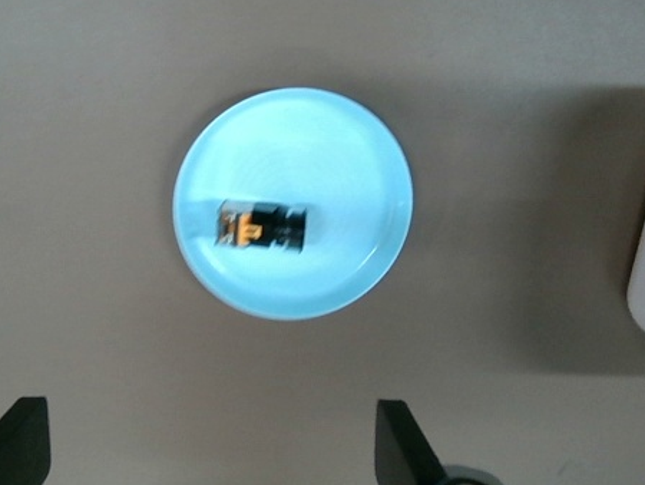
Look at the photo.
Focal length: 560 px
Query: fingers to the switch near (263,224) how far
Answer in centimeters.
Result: ~26 centimeters
